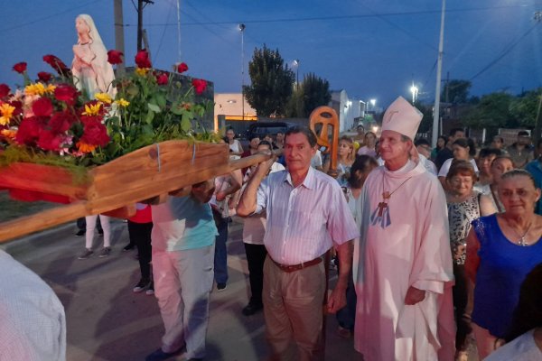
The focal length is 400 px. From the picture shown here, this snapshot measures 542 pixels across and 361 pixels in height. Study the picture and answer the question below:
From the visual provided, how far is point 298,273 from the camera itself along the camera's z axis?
301 cm

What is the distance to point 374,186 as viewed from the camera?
3.39m

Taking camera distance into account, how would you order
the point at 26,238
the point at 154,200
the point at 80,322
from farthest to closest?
the point at 26,238 > the point at 80,322 > the point at 154,200

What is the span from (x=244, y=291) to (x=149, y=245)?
148cm

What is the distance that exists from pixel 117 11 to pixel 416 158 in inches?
417

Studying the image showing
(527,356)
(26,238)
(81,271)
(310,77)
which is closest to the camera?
(527,356)

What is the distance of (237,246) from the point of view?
7625 millimetres

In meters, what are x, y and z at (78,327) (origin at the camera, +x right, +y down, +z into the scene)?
(-2.20, 1.68, 4.57)

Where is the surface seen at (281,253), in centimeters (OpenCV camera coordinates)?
(8, 55, 304)

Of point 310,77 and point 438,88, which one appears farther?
point 310,77

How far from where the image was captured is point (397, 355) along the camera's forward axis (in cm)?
314

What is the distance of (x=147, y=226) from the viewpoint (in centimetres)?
552

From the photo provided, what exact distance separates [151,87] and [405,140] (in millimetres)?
2080

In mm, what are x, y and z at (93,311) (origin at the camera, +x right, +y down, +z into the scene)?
(-2201, 1630, 4961)

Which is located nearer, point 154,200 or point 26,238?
point 154,200

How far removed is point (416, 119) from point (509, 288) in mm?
1479

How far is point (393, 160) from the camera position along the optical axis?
3.27m

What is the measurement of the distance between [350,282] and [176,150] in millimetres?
3248

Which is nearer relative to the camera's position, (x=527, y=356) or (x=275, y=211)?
(x=527, y=356)

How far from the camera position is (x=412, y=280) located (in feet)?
10.2

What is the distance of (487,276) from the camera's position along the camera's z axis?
9.48 feet

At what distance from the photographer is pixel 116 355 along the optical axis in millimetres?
4043

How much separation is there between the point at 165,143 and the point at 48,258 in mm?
6081
